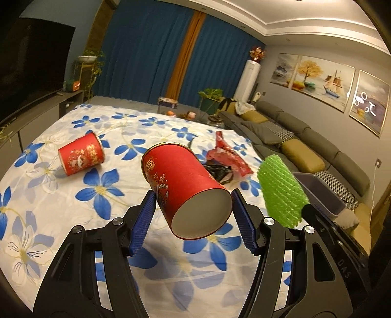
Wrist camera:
Operator: Tell me how far into the scene the red cup at (186, 188) sits, measured from the camera.
Options: 6 cm | 9 cm
Robot: 9 cm
Operator: Tell me how far into the scene the point at (248, 53) sits, measured from the camera.
Options: 192 cm | 382 cm | 538 cm | 271 cm
Robot: 271 cm
Operator: Tell me how far into the scene the point at (188, 80) sits, measured from the camera.
Options: 288 cm | 43 cm | 153 cm | 81 cm
Robot: 288 cm
Operator: Tell me how far into the scene the point at (311, 150) sits, measured from the camera.
Options: 70 cm | 154 cm
Robot: 154 cm
Operator: Tell me how far into the scene the point at (319, 187) sits, measured from the camera.
Options: 43 cm | 24 cm
Robot: 43 cm
